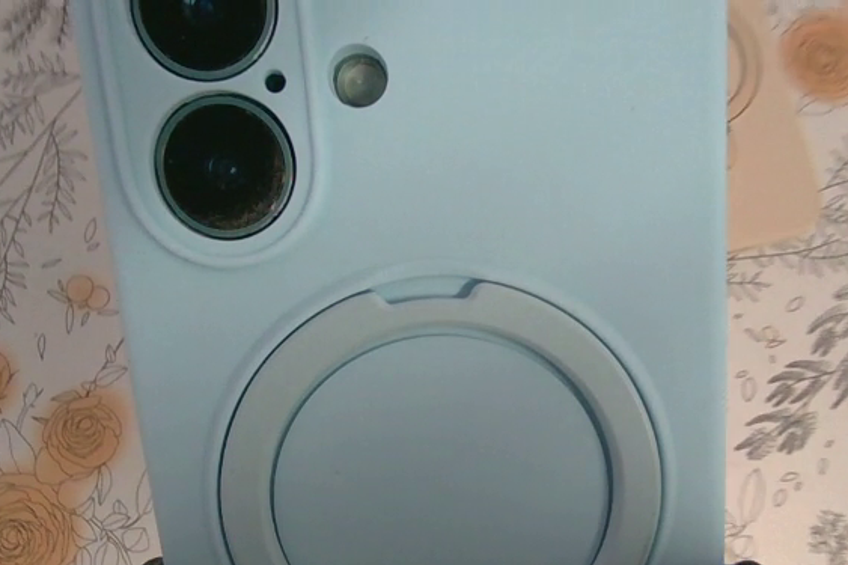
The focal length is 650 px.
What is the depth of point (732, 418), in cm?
24.7
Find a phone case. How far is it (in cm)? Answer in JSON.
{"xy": [430, 362], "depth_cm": 8.2}
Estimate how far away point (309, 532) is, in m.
0.085
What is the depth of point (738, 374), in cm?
25.0
